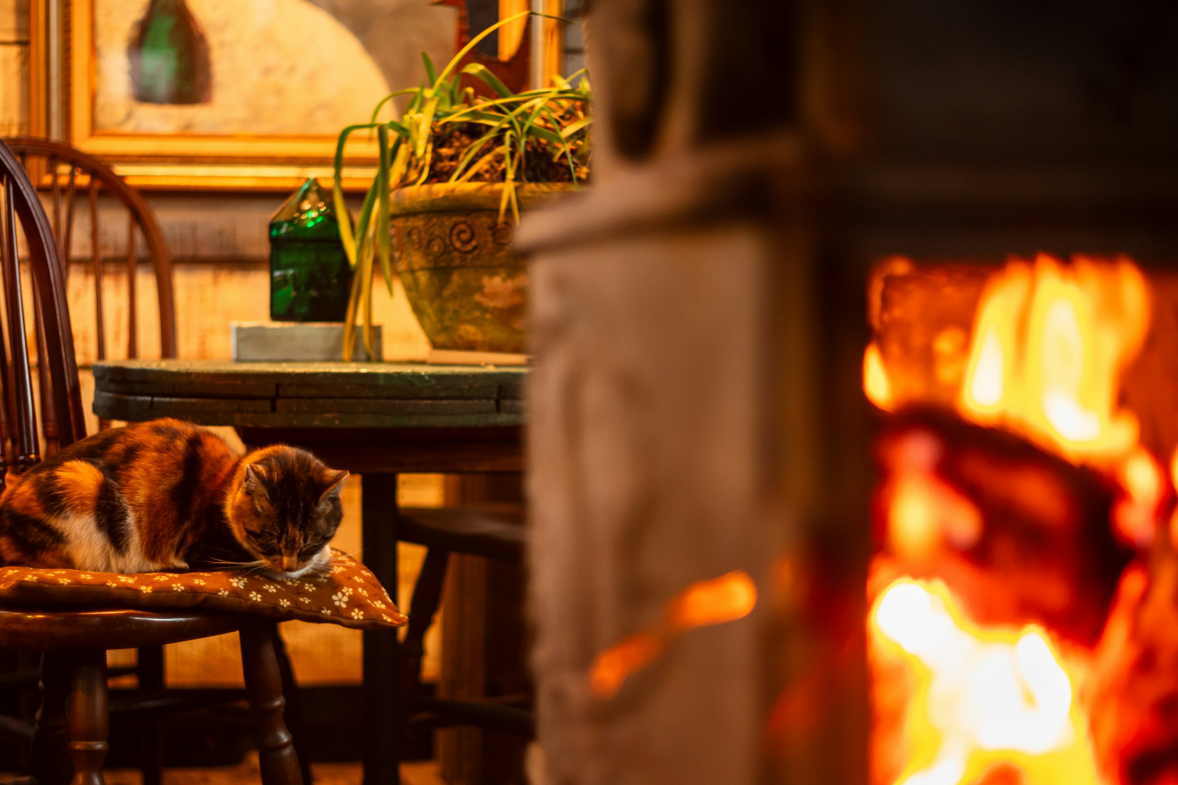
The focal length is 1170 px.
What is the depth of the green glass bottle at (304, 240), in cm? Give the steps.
Opposite edges: (309, 178), (313, 321)
Real size ≈ 21.9 cm
Apparent size = √((313 - 309)² + (321 - 178)²) = 143 px
Distance from the camera = focal length · real size / apparent size = 1170 · 21.9 / 143 = 179.2 cm
